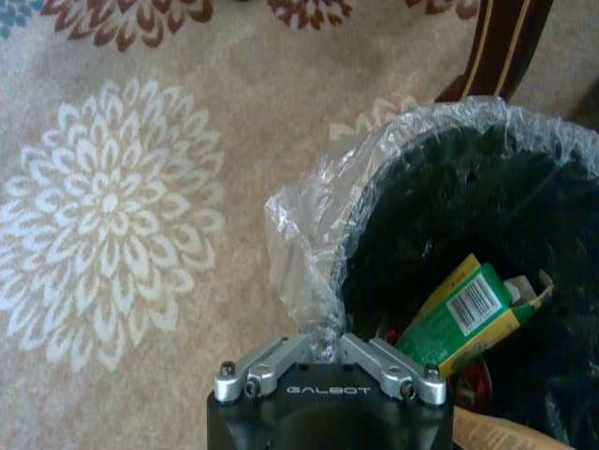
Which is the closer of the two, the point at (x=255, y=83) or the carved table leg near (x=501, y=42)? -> The carved table leg near (x=501, y=42)
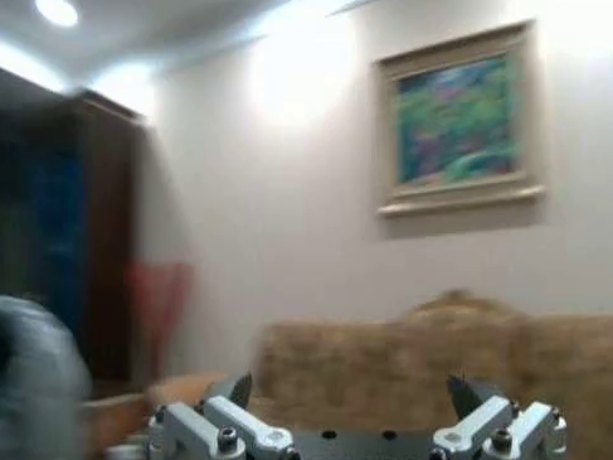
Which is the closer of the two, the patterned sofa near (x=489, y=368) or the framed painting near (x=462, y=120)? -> The patterned sofa
